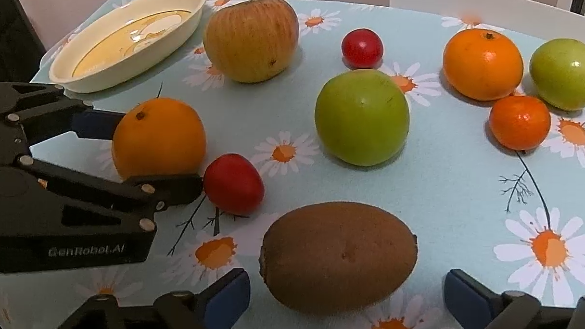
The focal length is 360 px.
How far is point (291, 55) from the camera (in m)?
0.263
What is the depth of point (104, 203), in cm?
13.2
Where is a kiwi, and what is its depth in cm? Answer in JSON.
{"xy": [333, 257], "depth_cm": 13.5}
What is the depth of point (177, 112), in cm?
19.0
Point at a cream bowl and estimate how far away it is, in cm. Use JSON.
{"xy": [129, 39], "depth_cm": 35.5}
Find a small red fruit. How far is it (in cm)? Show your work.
Position in the image: (234, 187)
Edges: (214, 204), (253, 165)
Size in pixels = sqrt((253 - 214)**2 + (204 - 165)**2) = 55 px
Real size ~ 2.9 cm
Depth = focal length * real size / size in pixels = 360 * 2.9 / 55 = 19.0 cm
